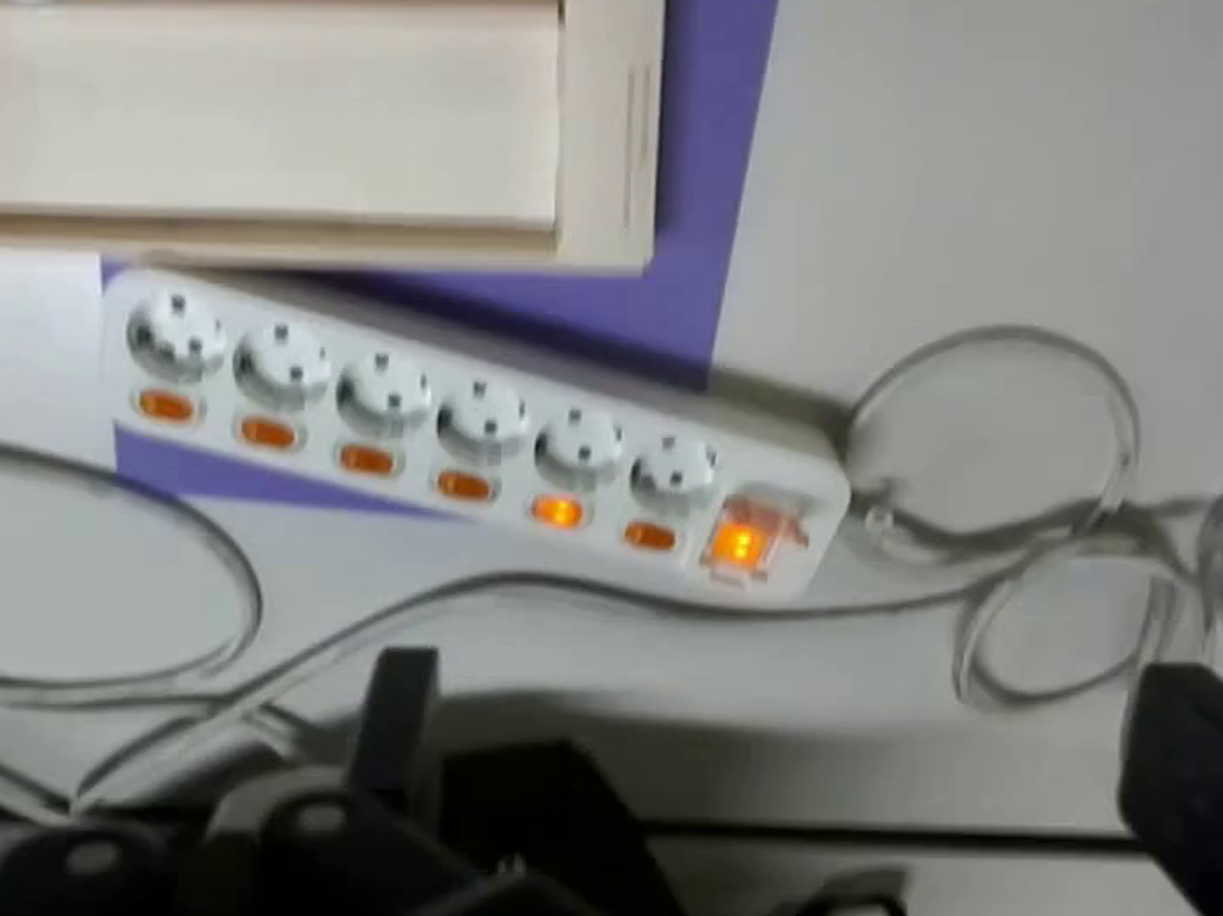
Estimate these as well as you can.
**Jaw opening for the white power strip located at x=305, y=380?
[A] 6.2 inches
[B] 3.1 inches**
B

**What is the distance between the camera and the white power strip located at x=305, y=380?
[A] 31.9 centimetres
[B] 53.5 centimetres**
B

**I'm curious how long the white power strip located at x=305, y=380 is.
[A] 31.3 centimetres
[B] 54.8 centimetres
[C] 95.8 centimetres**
A

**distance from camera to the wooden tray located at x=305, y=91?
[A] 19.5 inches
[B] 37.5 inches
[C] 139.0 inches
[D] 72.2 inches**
A

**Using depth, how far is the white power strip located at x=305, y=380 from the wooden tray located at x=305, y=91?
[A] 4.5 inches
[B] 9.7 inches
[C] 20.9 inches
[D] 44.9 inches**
A

